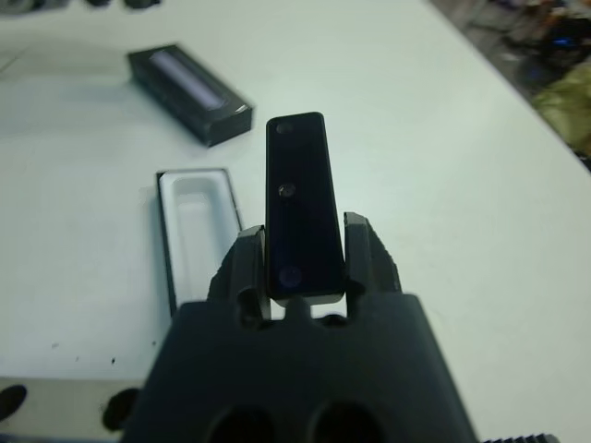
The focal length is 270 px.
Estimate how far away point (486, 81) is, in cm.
47.4
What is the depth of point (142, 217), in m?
0.190
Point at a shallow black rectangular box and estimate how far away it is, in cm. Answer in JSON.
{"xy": [212, 111], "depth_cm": 22.7}
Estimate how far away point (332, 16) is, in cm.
45.1
